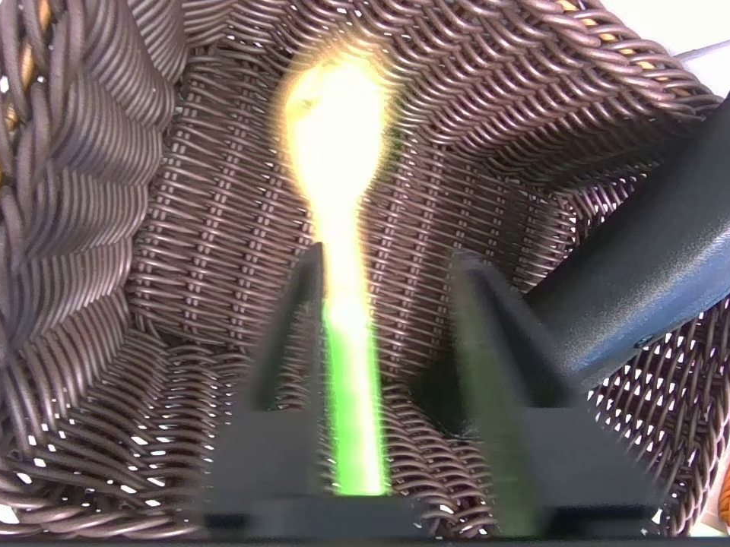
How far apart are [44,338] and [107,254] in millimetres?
49

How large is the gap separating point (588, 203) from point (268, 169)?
184 mm

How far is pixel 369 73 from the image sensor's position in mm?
211

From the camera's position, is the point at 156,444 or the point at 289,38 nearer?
the point at 156,444

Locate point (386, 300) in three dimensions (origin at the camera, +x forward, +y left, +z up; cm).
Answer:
(25.1, -1.1, -1.4)

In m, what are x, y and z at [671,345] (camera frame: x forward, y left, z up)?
(0.250, -0.154, -0.036)

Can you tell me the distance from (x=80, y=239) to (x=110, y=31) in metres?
0.058

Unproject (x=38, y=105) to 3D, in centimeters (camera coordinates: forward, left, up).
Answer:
(10.3, 7.1, 3.7)

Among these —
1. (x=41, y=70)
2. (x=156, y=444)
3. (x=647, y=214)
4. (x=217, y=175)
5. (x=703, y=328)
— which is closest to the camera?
(x=41, y=70)

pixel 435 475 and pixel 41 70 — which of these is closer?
pixel 41 70

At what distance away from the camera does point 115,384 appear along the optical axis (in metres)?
0.156

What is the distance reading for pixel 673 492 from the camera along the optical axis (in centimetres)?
22.7

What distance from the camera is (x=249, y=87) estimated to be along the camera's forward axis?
8.37 inches

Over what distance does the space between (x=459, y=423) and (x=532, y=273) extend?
0.108 meters

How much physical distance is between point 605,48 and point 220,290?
0.579 feet

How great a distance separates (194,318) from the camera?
0.683 feet

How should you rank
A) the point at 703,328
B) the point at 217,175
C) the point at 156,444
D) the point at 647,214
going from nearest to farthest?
the point at 156,444
the point at 647,214
the point at 217,175
the point at 703,328

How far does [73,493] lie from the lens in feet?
0.366

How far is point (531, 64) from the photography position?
19.0 centimetres

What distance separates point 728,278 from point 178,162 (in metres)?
0.223

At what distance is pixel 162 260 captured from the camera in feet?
0.660

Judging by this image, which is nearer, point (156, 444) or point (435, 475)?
point (156, 444)

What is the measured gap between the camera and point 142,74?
0.153m
